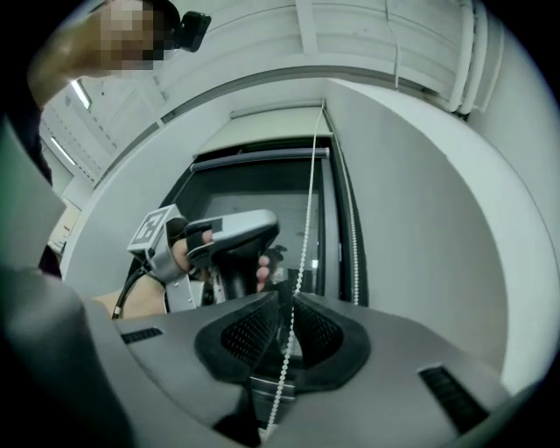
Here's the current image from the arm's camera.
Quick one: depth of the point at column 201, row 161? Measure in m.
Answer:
That's 0.643m.
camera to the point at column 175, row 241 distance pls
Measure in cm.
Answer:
13.4cm.
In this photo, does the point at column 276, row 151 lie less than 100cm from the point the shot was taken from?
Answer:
Yes.
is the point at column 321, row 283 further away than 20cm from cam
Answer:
Yes.
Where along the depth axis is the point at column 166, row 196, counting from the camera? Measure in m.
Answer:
Somewhere near 0.496m.
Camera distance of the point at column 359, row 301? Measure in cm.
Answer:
Looks like 22.3cm.
